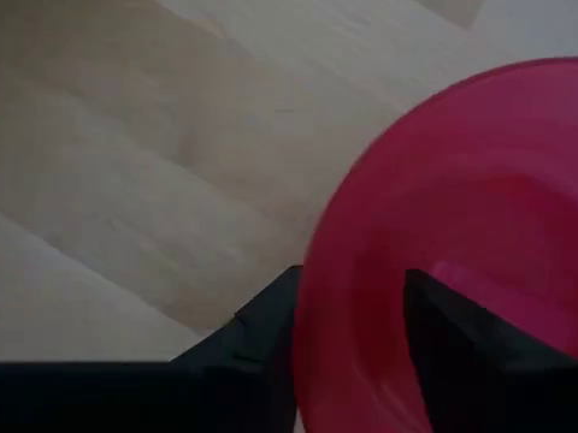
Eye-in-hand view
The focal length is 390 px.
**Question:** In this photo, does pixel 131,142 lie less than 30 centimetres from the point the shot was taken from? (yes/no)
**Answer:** Yes

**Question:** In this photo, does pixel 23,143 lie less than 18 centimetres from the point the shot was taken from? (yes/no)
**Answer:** Yes

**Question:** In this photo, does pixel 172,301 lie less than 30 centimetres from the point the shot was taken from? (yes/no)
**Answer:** Yes

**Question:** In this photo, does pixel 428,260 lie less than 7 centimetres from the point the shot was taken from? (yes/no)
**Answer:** No

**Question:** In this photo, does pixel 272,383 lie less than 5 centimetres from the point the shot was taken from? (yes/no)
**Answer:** No

